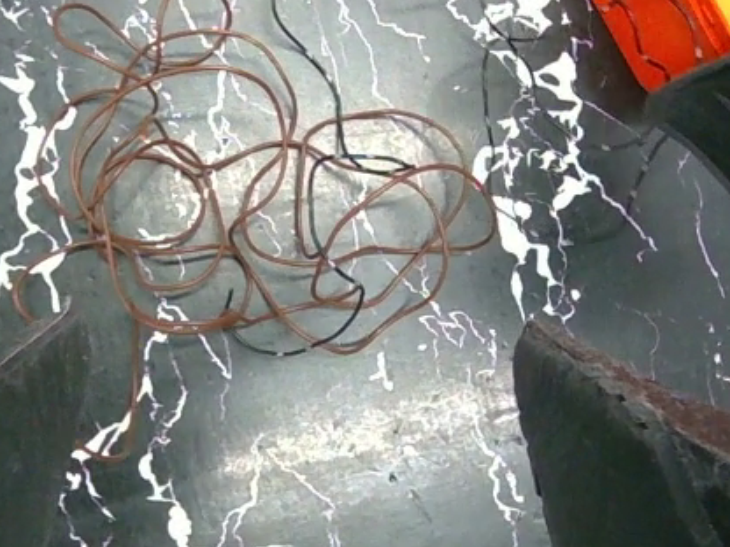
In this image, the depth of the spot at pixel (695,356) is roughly 348 mm.
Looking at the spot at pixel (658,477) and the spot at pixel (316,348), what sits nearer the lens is the spot at pixel (658,477).
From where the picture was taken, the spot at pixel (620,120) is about 343 mm away.
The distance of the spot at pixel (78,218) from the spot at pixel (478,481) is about 196 mm.
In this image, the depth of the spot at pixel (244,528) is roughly 304 mm.
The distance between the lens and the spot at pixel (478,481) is 325 mm.
